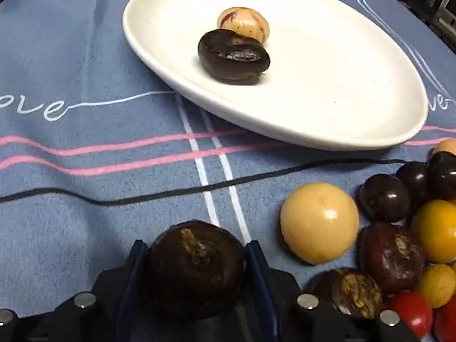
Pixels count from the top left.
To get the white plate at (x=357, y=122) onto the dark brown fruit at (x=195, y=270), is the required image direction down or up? down
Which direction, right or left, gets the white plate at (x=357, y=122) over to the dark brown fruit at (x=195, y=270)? left
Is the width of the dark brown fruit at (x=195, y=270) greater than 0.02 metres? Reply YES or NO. YES
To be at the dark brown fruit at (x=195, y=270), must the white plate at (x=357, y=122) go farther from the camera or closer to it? closer
